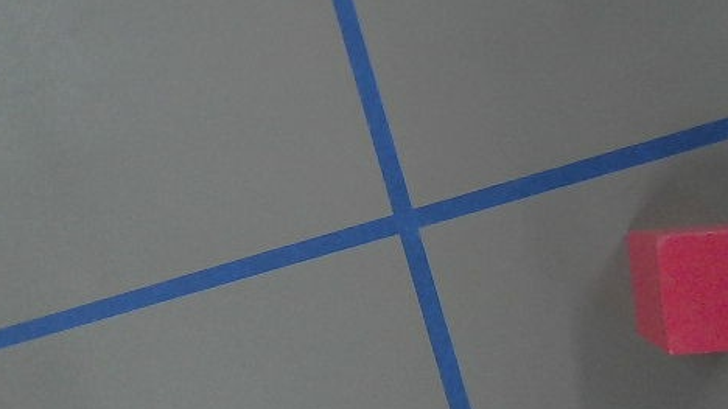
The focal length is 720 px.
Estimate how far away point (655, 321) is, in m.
0.314
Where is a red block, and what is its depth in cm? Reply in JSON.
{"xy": [710, 288], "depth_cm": 29.6}
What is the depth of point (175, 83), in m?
0.378
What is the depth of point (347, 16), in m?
0.368
